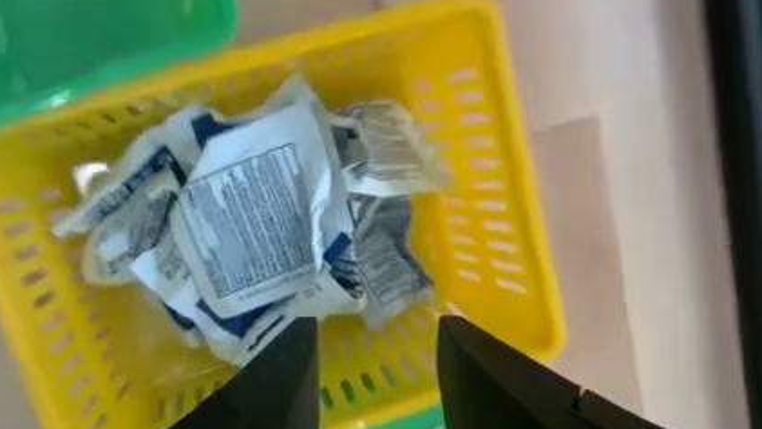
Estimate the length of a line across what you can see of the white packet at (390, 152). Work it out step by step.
True size ≈ 3.4 cm
Edges: (379, 100), (400, 194)
Size in the image = √((400 − 379)² + (194 − 100)²) = 96 px
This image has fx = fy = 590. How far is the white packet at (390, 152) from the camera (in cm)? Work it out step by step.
Depth = focal length × true size / size in the image = 590 × 3.4 / 96 = 20.9 cm
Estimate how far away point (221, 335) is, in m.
0.184
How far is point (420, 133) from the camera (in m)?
0.213
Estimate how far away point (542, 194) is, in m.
0.239
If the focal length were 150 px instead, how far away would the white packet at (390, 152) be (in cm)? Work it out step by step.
Depth = focal length × true size / size in the image = 150 × 3.4 / 96 = 5.3 cm
